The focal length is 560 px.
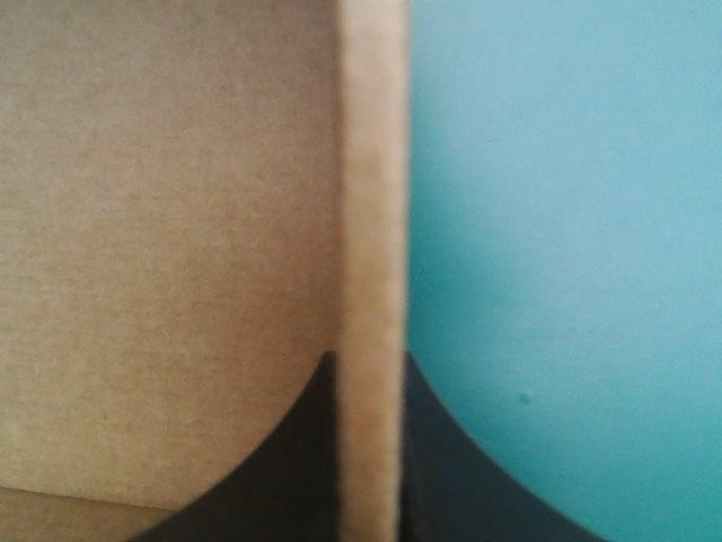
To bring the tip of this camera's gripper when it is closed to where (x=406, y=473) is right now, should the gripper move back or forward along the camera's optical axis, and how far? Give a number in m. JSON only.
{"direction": "back", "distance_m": 0.045}

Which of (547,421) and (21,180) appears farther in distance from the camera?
(547,421)

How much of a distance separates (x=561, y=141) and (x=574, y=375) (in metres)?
0.096

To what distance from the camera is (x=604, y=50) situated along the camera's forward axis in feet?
0.722

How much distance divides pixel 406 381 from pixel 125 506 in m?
0.113

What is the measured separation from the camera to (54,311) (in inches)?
6.19

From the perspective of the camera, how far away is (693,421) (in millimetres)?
227

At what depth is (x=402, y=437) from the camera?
0.277 ft

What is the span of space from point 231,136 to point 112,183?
1.38 inches

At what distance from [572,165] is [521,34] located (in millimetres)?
56

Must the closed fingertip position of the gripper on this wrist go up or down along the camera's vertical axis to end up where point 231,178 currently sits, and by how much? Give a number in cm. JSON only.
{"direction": "up", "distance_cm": 4.9}

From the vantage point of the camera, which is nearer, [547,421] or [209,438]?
[209,438]

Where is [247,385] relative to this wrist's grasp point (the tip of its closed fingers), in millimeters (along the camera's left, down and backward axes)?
(33, 7, -34)

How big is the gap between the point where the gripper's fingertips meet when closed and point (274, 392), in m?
0.043

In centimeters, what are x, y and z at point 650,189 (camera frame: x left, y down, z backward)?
(-11.5, -2.2, -22.2)

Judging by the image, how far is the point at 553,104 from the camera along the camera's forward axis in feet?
0.735

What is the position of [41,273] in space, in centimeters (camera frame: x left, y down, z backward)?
(8.8, 0.8, -15.5)

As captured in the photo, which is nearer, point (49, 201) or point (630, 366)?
point (49, 201)

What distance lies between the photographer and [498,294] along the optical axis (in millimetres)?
233

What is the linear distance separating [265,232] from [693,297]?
0.577 feet

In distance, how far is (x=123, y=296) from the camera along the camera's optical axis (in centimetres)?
15.5

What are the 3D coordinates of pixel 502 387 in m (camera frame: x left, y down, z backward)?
(-0.060, 0.060, -0.235)

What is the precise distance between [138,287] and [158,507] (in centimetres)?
6.7

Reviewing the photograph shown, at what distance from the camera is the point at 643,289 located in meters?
0.225

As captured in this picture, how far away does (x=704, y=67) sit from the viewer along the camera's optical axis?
0.709ft
